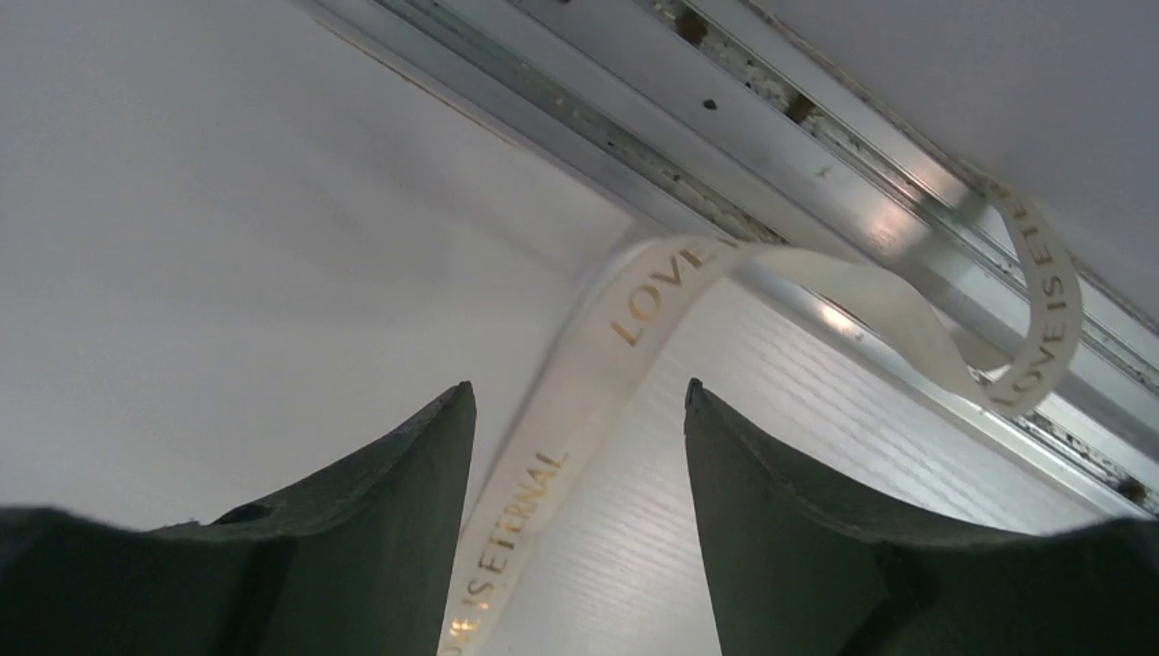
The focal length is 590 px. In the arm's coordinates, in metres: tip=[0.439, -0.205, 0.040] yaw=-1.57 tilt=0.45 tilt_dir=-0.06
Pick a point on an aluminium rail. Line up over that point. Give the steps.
Aluminium rail: at (820, 152)
Where the gripper would land: (575, 332)
Error right in the image ≈ 0.069 m
Error up in the image ≈ 0.053 m
Image right, in the arm's axes = (cos(yaw), sin(yaw)) = (cos(-1.57), sin(-1.57)) = (0.001, -1.000)
Image up, in the arm's axes = (-sin(yaw), cos(yaw)) = (1.000, 0.001)
Move = error right · image right + error up · image up = 0.069 · (0.001, -1.000) + 0.053 · (1.000, 0.001) = (0.053, -0.069) m
Target = tip + move = (0.439, -0.205) + (0.053, -0.069) = (0.492, -0.274) m
Length of the move = √(0.053² + (-0.069)²) = 0.087 m
Lined up to begin with (within 0.02 m)? 0.087 ≥ 0.02, so no
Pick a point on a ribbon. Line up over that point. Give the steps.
Ribbon: at (658, 293)
Where the gripper would land: (575, 332)
Error right in the image ≈ 0.025 m
Error up in the image ≈ 0.013 m
Image right, in the arm's axes = (cos(yaw), sin(yaw)) = (cos(-1.57), sin(-1.57)) = (0.001, -1.000)
Image up, in the arm's axes = (-sin(yaw), cos(yaw)) = (1.000, 0.001)
Move = error right · image right + error up · image up = 0.025 · (0.001, -1.000) + 0.013 · (1.000, 0.001) = (0.013, -0.025) m
Target = tip + move = (0.439, -0.205) + (0.013, -0.025) = (0.452, -0.230) m
Length of the move = √(0.013² + (-0.025)²) = 0.028 m
Lined up to begin with (within 0.02 m)? 0.028 ≥ 0.02, so no
